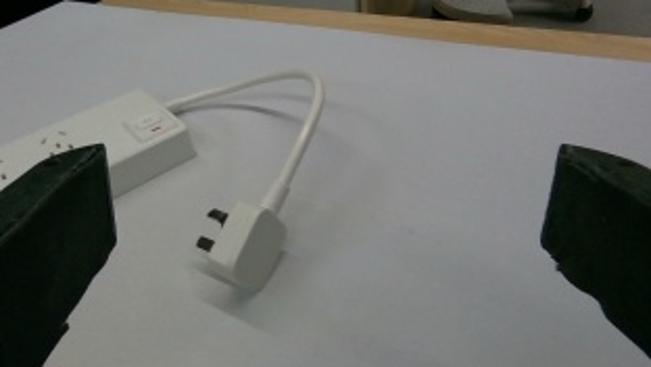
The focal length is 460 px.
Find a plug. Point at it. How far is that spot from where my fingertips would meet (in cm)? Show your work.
Where the fingertips would meet: pixel (320, 155), depth ≈ 11.2 cm
Plug: pixel (245, 251), depth ≈ 20.6 cm
Ahead = object depth - fingertip depth = 20.6 - 11.2 = 9.4 cm
Right of the fingertips ≈ -2.7 cm
Down from the fingertips ≈ 4.9 cm
Total distance = sqrt(ahead^2 + right^2 + down^2) = sqrt(9.4^2 + (-2.7)^2 + 4.9^2) = 10.9 cm
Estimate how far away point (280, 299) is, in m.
0.22
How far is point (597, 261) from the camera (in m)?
0.08
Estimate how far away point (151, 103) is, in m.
0.35
